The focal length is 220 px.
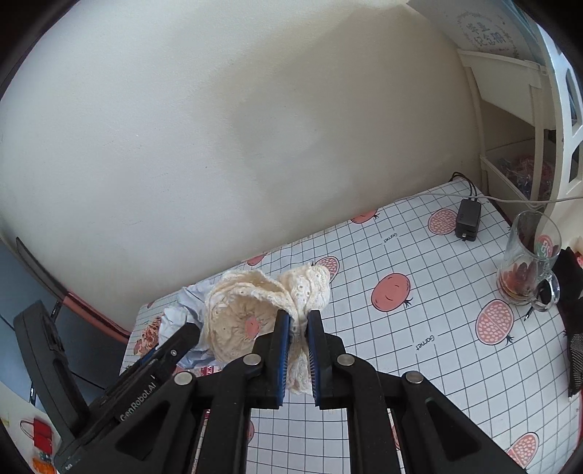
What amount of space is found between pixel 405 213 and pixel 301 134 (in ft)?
0.891

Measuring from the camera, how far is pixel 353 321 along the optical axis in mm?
346

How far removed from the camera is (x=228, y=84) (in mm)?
328

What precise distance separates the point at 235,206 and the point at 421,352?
51.1 centimetres

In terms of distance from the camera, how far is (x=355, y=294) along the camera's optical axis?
375 mm

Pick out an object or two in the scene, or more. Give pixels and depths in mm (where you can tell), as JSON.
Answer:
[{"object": "black charger", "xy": [468, 218], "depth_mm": 292}, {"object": "glass mug", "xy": [528, 263]}, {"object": "cream lace cloth", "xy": [247, 306]}]

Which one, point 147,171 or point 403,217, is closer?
point 403,217

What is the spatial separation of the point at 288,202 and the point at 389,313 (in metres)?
0.349

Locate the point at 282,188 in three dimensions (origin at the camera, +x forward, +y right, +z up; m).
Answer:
(0.508, -0.028, 0.160)

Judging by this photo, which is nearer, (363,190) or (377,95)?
(377,95)

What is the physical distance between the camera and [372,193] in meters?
0.506

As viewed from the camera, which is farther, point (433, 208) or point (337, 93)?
point (433, 208)

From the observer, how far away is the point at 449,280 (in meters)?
0.293

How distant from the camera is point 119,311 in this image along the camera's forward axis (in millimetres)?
1102

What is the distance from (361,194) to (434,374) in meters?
0.420

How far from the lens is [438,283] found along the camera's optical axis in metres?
0.301

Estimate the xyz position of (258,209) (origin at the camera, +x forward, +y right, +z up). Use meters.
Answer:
(0.552, -0.092, 0.121)

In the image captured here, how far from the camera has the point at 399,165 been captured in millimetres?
446
